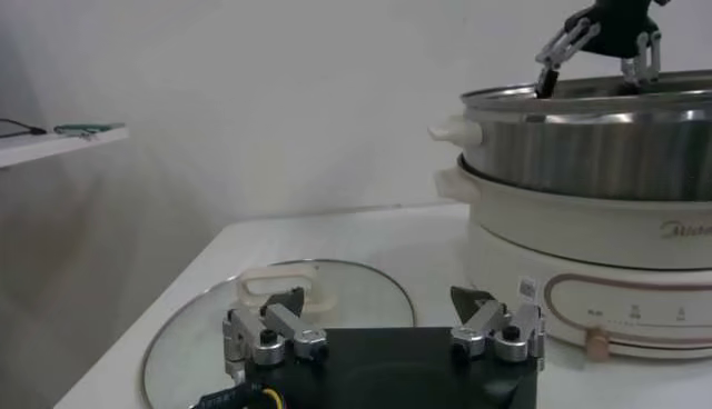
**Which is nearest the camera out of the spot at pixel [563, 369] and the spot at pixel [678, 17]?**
The spot at pixel [563, 369].

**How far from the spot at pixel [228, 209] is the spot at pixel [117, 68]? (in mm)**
Around 322mm.

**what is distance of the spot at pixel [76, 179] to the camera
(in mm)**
Around 731mm.

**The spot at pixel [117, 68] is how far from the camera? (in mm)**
Around 659mm.

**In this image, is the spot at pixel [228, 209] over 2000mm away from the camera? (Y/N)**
N.

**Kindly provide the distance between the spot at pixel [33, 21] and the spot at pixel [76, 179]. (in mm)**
Around 285mm.

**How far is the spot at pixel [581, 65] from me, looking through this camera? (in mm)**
Around 618mm.

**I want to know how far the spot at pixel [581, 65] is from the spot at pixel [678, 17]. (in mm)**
Around 153mm.

